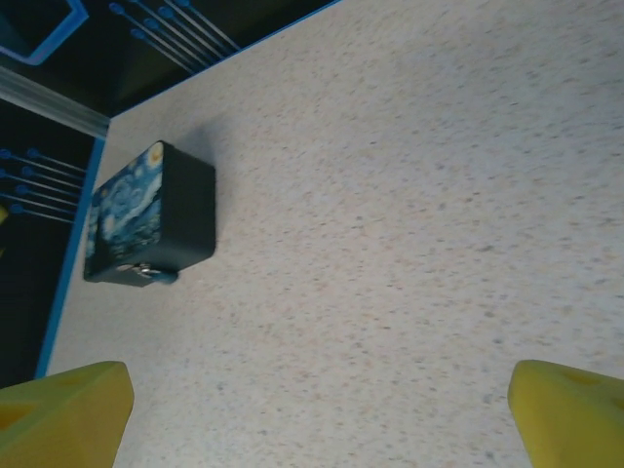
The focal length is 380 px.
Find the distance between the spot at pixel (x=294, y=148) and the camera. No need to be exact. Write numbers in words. forty centimetres
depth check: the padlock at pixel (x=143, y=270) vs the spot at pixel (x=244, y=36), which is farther the spot at pixel (x=244, y=36)
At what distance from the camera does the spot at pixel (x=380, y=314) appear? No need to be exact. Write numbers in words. thirty centimetres
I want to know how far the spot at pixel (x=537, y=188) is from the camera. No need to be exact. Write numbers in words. twenty-five centimetres
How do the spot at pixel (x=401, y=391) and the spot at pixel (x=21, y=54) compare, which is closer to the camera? the spot at pixel (x=401, y=391)
